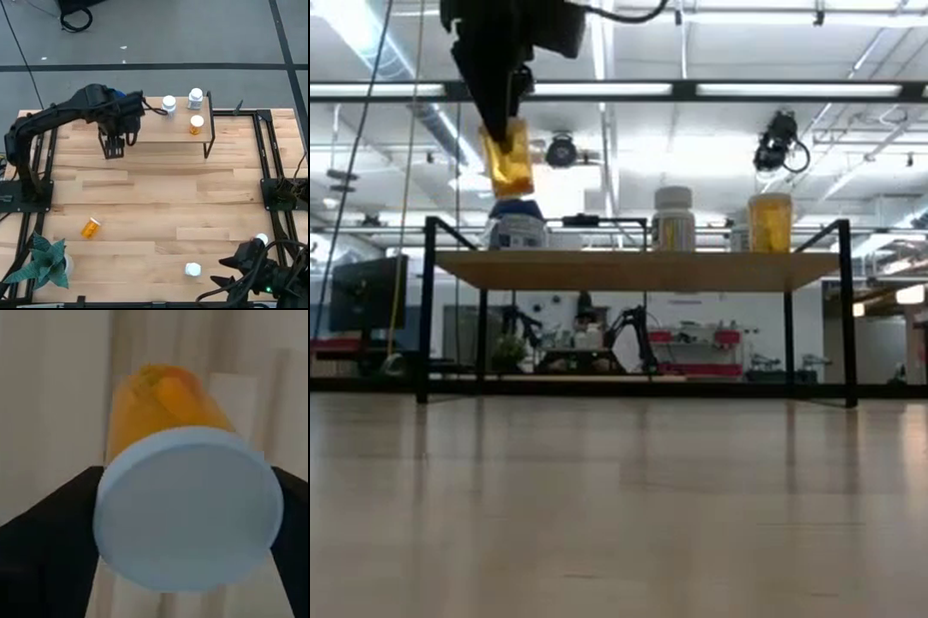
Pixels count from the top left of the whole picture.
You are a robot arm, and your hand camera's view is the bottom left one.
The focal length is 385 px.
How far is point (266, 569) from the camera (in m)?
0.37
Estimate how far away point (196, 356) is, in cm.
33.4
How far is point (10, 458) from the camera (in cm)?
21.7
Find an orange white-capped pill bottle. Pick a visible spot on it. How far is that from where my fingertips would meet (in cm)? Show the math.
Where the fingertips would meet: at (188, 488), depth: about 11.0 cm
Orange white-capped pill bottle: at (180, 477), depth: about 8.4 cm
Forward = object depth - fingertip depth = 8.4 - 11.0 = -2.6 cm
Right of the fingertips: about -0.4 cm
Down from the fingertips: about -0.7 cm
Straight-line distance = sqrt(forward^2 + right^2 + down^2) = sqrt((-2.6)^2 + (-0.4)^2 + (-0.7)^2) = 2.7 cm
